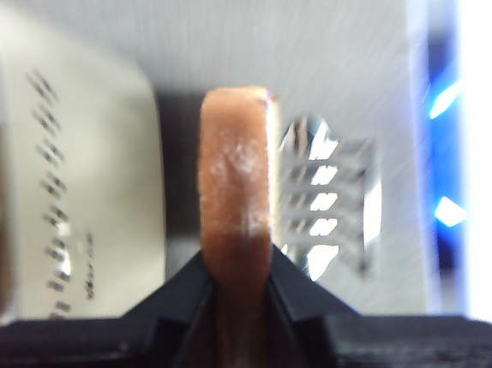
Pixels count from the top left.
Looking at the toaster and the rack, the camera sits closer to the toaster.
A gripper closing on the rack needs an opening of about 0.072 metres.
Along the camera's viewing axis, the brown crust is 0.092 metres out.
